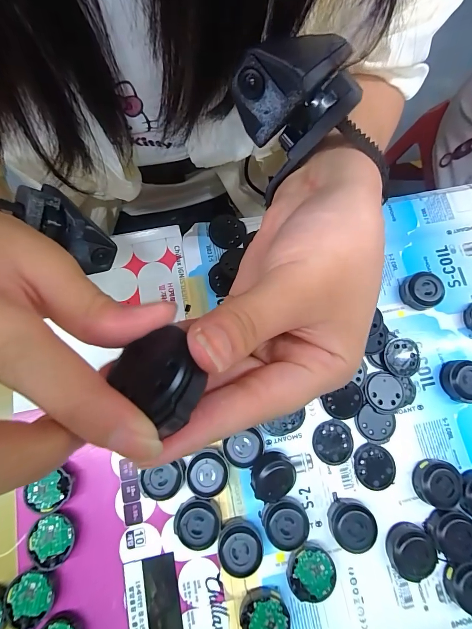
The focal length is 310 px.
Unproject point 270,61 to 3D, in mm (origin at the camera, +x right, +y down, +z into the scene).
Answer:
(13, -94, 116)

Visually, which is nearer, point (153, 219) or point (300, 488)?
point (300, 488)

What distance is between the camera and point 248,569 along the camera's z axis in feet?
0.649

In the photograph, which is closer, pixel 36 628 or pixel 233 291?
pixel 233 291

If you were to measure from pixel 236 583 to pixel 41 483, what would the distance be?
0.146 m

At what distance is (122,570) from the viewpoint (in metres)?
0.207

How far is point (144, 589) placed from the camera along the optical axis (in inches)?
8.07

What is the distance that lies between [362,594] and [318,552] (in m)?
0.042

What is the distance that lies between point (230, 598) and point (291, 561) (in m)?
0.047

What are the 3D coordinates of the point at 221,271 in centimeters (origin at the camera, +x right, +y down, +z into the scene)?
(-1.2, -3.4, 25.1)

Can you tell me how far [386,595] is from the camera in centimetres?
20.7

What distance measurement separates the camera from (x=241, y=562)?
19.9cm

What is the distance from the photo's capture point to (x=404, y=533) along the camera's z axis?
0.695ft

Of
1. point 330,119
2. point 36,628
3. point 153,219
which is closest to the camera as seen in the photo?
point 330,119

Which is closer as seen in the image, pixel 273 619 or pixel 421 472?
pixel 273 619

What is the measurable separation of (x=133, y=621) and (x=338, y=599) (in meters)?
0.135

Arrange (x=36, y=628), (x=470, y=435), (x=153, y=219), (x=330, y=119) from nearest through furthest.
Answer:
(x=330, y=119)
(x=36, y=628)
(x=470, y=435)
(x=153, y=219)

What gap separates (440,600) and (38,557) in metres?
0.265

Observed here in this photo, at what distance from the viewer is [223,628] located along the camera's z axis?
201 millimetres

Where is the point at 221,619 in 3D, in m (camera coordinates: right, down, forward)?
(-0.010, 0.198, 0.202)

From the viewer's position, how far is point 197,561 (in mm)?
209

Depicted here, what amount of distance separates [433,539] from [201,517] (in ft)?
0.507

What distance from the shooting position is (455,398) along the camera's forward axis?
0.774ft
